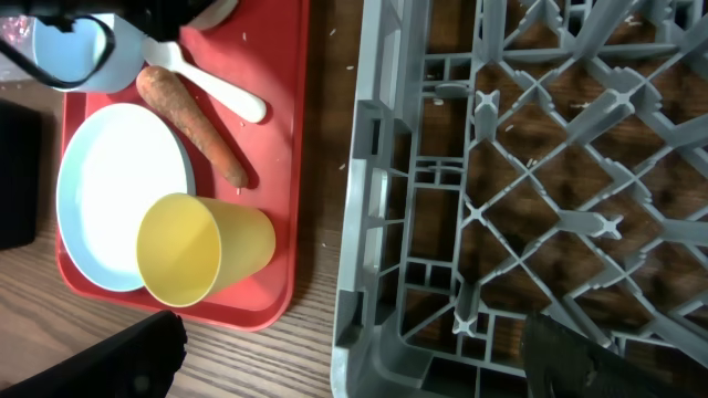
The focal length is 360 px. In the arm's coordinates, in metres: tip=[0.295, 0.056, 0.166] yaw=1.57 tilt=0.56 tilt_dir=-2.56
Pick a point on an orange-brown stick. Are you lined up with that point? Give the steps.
Orange-brown stick: pixel (163, 92)
Going straight down, the gripper lands at: (427, 256)
Error right in the picture ≈ -0.226 m
Error up in the picture ≈ 0.135 m
Picture right, in the arm's axes = (cos(yaw), sin(yaw)) = (cos(1.57), sin(1.57)) = (0.001, 1.000)
Picture up, in the arm's axes = (-sin(yaw), cos(yaw)) = (-1.000, 0.001)
Move = error right × picture right + error up × picture up = -0.226 × (0.001, 1.000) + 0.135 × (-1.000, 0.001) = (-0.135, -0.226) m
Goal = tip + move = (0.295, 0.056) + (-0.135, -0.226) = (0.160, -0.170) m
Length of the move = √((-0.135)² + (-0.226)²) = 0.263 m
Lined up (within 0.02 m)? 0.263 ≥ 0.02, so no
